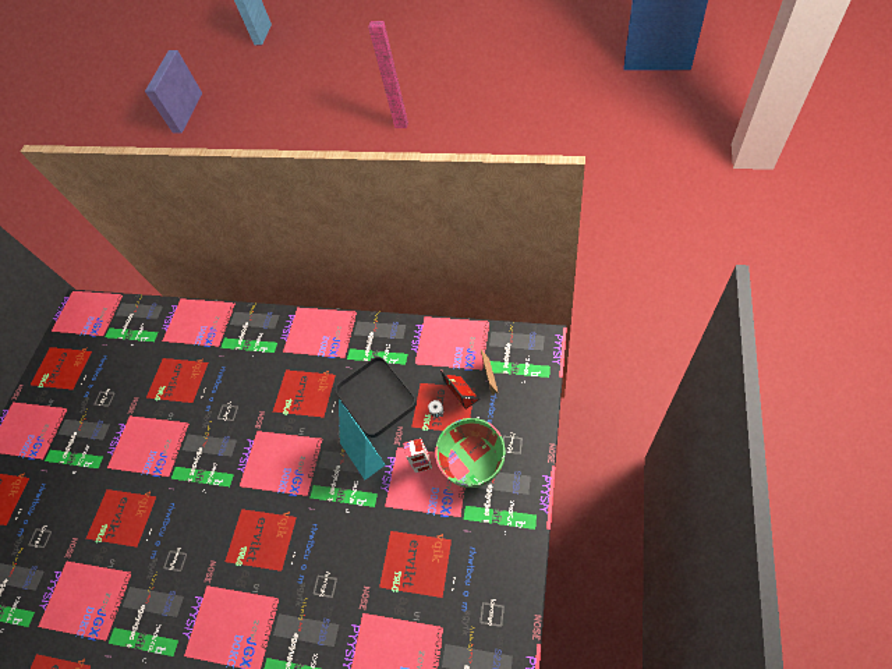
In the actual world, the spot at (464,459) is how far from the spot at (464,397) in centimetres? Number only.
11
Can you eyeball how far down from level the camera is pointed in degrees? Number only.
60
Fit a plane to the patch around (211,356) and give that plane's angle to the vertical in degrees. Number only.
90
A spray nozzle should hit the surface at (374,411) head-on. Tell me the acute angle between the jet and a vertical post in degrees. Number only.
0
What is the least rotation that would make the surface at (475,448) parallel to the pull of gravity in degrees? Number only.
90
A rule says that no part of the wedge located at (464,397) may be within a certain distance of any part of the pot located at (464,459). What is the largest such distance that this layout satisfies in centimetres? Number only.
4
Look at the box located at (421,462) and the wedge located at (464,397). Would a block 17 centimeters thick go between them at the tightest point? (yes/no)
no
